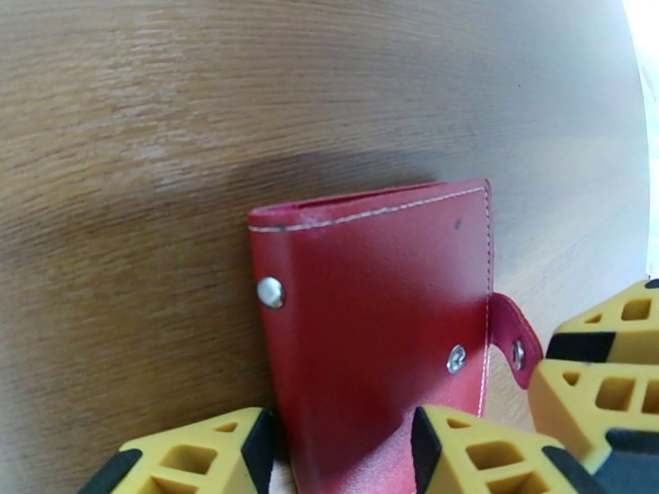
Prompt: Depth of the red card holder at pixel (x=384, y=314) from the viewer? (Unit: meters)
Response: It's roughly 0.088 metres from the lens.

Prompt: sideways move needed to align with the red card holder? (Unit: meters)
Response: 0.006 metres to the right, more or less.

Prompt: Up or down from the gripper's aim in the wrist cam: how far to the red card holder? (Unit: meters)
Response: Looks like 0.026 metres up.

